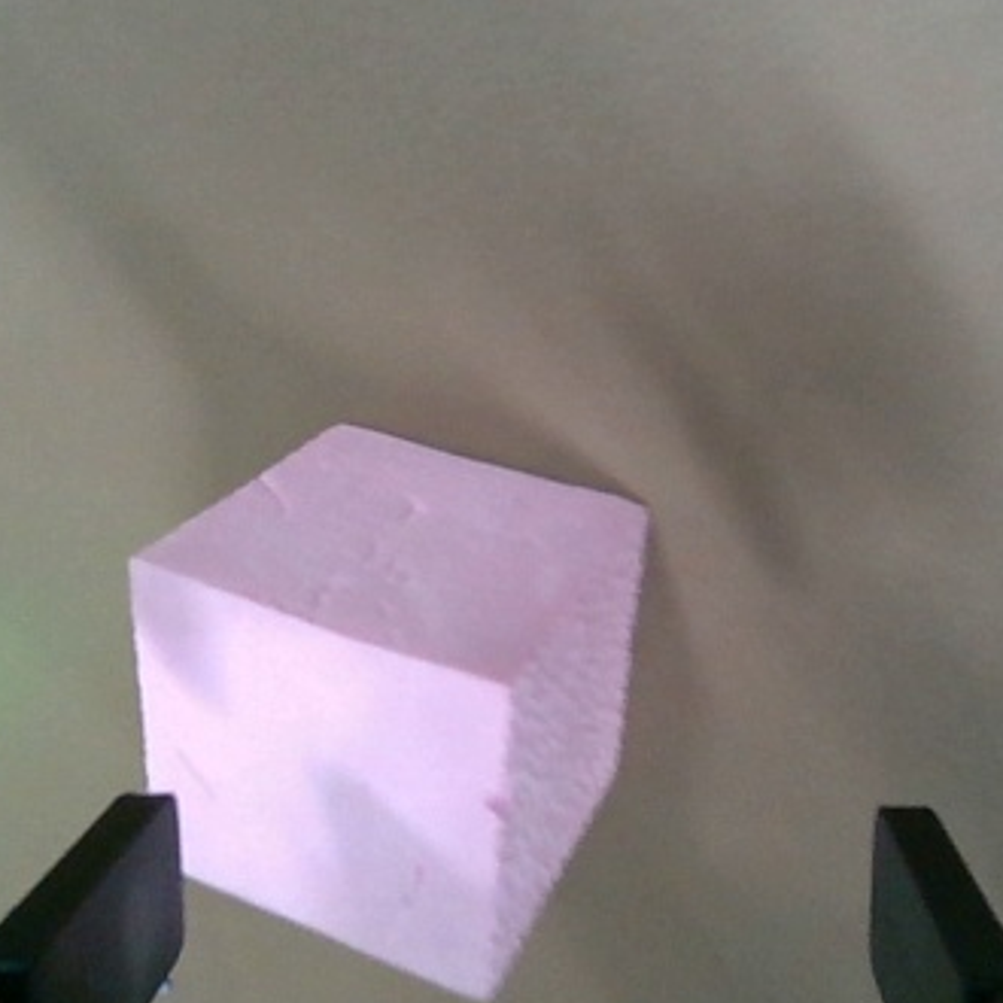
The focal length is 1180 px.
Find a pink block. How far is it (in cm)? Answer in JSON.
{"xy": [387, 636], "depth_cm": 16.9}
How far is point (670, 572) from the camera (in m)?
0.210
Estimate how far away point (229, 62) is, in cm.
20.6
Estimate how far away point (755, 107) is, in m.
0.176
